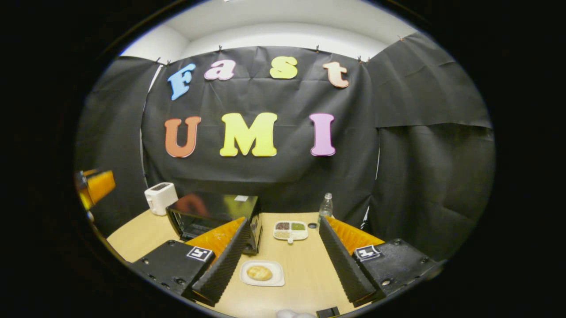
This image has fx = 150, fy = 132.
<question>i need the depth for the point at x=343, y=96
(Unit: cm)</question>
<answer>81.1 cm</answer>
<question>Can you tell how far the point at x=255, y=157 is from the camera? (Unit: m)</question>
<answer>0.838 m</answer>
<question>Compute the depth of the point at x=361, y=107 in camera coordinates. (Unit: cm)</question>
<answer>83.5 cm</answer>
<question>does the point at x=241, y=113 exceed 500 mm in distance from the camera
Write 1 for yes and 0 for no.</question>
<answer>1</answer>
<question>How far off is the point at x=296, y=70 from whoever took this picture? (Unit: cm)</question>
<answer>78.1 cm</answer>
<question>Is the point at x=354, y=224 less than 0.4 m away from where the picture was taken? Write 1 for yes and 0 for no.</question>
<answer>0</answer>
